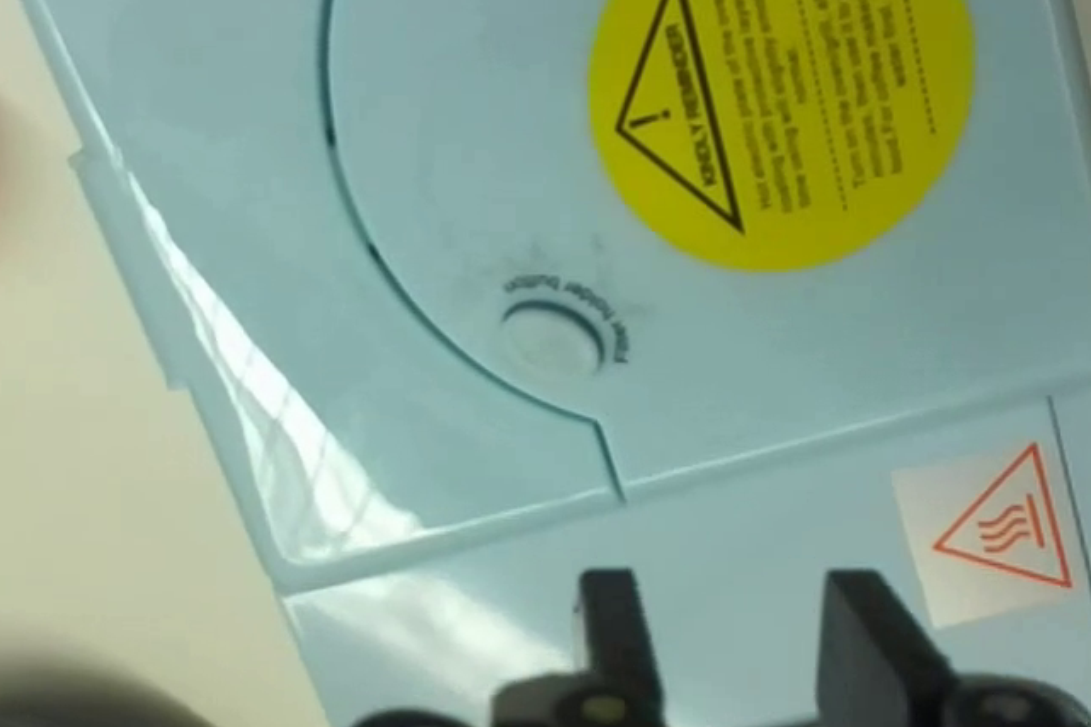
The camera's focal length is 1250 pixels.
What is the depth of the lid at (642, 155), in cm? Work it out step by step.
Real size ≈ 12.8 cm
Edges: (360, 222), (1077, 54)
Size in the image = √((1077 − 360)² + (222 − 54)²) = 736 px
Depth = focal length × real size / size in the image = 1250 × 12.8 / 736 = 21.7 cm
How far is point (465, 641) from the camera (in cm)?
26.8
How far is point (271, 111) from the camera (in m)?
0.230
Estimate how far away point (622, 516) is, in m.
0.251
